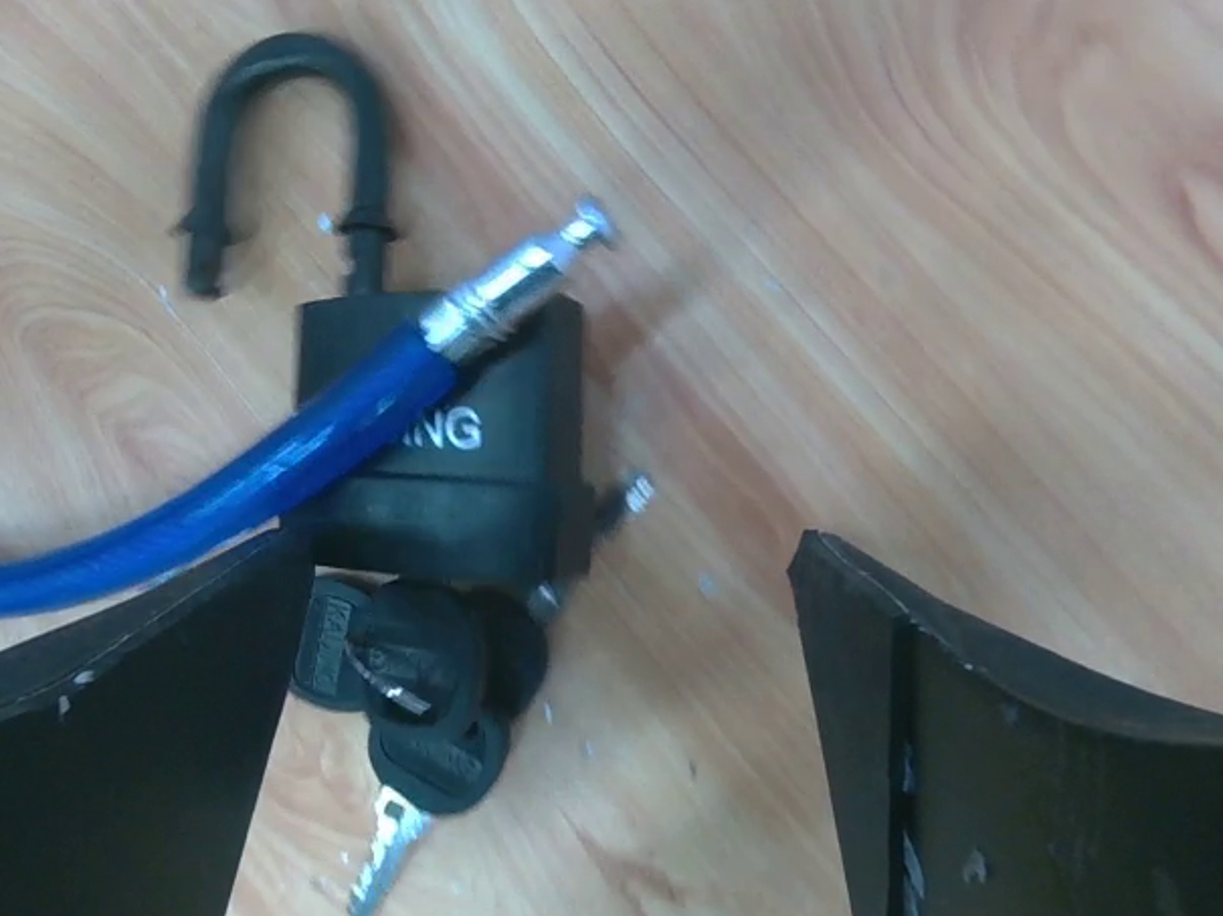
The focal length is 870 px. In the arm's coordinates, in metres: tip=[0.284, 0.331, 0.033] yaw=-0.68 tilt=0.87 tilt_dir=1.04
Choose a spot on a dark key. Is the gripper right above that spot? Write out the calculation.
Dark key: pixel (437, 769)
Where the gripper would land: (540, 555)
Error right in the image ≈ -0.022 m
Error up in the image ≈ -0.041 m
Image right, in the arm's axes = (cos(yaw), sin(yaw)) = (cos(-0.68), sin(-0.68)) = (0.778, -0.629)
Image up, in the arm's axes = (-sin(yaw), cos(yaw)) = (0.629, 0.778)
Move = error right × image right + error up × image up = -0.022 × (0.778, -0.629) + (-0.041) × (0.629, 0.778) = (-0.043, -0.018) m
Goal = tip + move = (0.284, 0.331) + (-0.043, -0.018) = (0.241, 0.313) m
Length of the move = √((-0.043)² + (-0.018)²) = 0.047 m
Lined up (within 0.02 m)? 0.047 ≥ 0.02, so no
